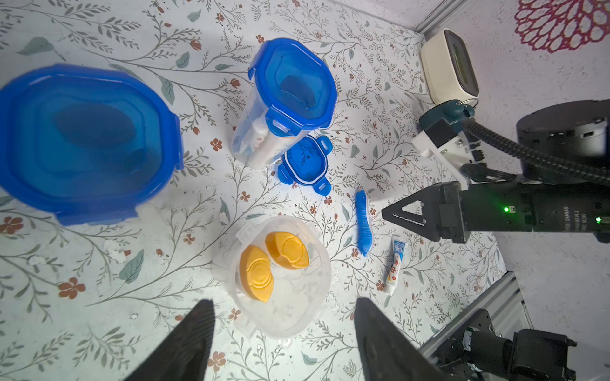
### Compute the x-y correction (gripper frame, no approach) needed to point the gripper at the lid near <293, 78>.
right: 0.003 metres; up: 0.084 metres

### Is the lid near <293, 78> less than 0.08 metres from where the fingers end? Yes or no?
no

